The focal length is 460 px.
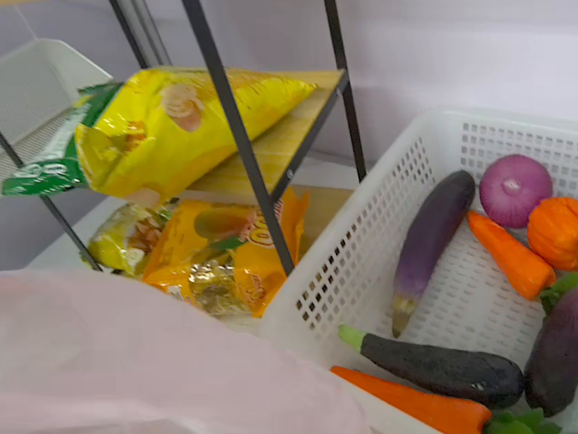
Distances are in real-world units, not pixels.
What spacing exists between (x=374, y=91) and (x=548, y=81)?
0.223 metres

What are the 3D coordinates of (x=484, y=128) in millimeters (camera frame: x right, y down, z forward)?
(226, -96, 501)

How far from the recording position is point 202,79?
0.408 meters

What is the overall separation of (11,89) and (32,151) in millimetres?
167

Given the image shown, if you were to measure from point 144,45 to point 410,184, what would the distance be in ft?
1.770

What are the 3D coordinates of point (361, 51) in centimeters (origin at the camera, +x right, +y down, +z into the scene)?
(9.7, -20.2, 58.4)

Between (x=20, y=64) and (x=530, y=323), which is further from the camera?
(x=20, y=64)

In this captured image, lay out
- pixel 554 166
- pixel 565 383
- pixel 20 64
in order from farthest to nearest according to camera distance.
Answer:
pixel 20 64 > pixel 554 166 > pixel 565 383

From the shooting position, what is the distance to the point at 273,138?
0.436 m

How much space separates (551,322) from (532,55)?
257 mm

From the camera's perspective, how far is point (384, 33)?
0.545 m

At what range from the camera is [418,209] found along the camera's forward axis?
525mm

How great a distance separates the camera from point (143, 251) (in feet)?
1.897

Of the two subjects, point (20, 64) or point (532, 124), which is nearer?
point (532, 124)

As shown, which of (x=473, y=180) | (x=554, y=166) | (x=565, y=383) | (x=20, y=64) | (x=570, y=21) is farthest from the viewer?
(x=20, y=64)

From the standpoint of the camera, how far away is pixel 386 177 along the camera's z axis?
0.481 metres

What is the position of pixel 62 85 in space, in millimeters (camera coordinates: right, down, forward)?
(-316, -178, 704)

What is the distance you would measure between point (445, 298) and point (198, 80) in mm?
307

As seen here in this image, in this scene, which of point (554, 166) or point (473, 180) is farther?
point (473, 180)

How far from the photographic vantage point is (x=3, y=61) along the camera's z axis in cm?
65.3

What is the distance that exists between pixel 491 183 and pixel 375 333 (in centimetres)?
19.0

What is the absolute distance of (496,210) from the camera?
46.4cm

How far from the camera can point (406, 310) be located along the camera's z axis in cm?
44.7
